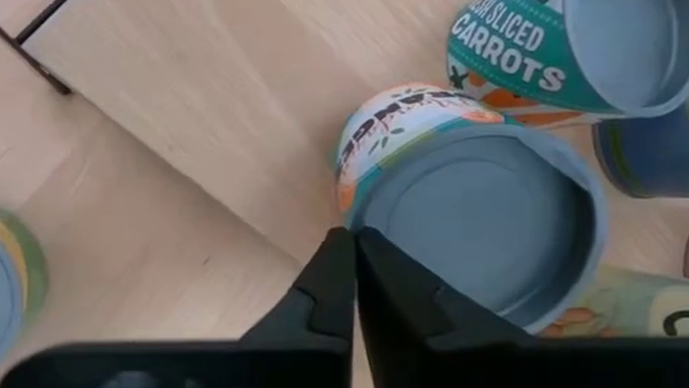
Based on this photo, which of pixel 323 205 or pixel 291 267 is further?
pixel 291 267

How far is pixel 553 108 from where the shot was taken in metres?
0.148

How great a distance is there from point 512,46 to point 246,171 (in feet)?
0.328

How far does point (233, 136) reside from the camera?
14.9cm

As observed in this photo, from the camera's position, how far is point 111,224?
0.174m

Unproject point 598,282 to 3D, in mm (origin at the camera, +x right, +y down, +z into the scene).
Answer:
(87, 30, 158)

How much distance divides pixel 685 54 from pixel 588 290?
0.086 m

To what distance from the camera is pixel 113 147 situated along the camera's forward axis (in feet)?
0.569

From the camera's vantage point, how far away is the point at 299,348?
3.5cm

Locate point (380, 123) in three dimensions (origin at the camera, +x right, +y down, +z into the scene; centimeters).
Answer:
(1.0, -2.0, 12.5)

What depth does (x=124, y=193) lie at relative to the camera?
176mm

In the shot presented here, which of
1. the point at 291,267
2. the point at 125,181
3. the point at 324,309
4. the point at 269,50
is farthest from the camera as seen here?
the point at 291,267

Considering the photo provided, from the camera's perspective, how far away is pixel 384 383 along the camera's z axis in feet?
0.265

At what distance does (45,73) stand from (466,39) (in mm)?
166

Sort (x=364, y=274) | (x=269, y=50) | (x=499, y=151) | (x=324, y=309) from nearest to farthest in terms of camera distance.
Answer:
(x=324, y=309) < (x=364, y=274) < (x=499, y=151) < (x=269, y=50)

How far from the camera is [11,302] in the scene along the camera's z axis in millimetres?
135

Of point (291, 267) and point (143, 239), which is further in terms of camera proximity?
point (291, 267)

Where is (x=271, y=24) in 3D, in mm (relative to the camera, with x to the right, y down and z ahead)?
(-26, -61, 154)

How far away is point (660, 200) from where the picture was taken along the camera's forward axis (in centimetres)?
23.9

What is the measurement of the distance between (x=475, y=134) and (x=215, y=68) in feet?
0.293

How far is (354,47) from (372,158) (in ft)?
0.230

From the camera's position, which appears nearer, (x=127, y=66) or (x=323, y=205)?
(x=127, y=66)
